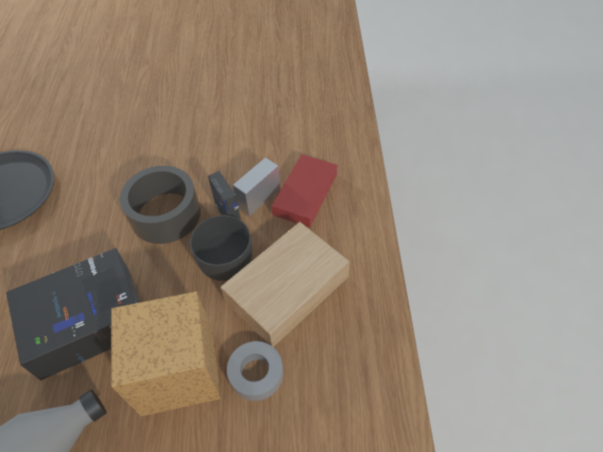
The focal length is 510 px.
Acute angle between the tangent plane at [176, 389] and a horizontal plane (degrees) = 90
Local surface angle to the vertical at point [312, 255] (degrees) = 90
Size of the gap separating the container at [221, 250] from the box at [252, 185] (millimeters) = 34
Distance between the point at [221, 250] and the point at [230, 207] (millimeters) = 60
